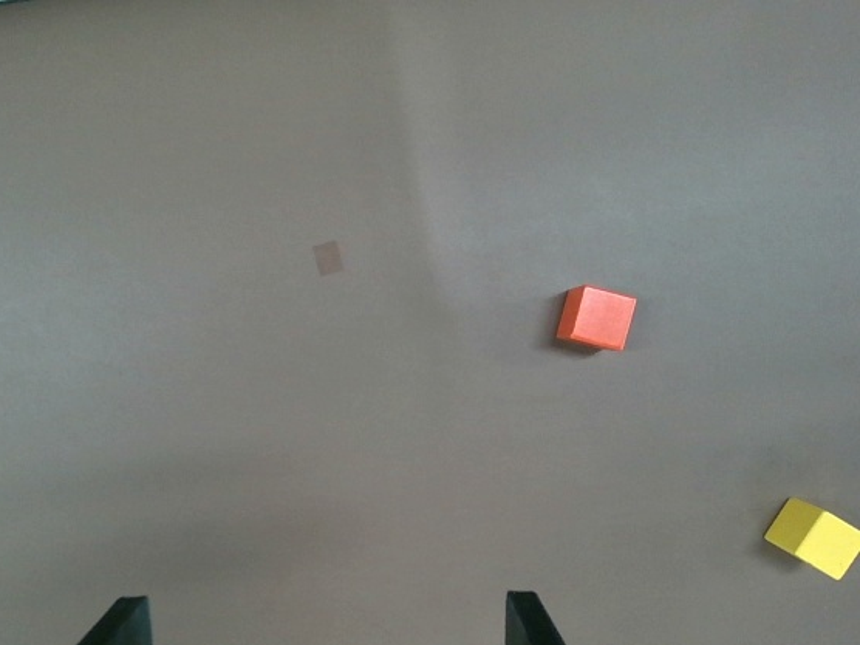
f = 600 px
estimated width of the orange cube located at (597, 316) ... 6.0 cm.
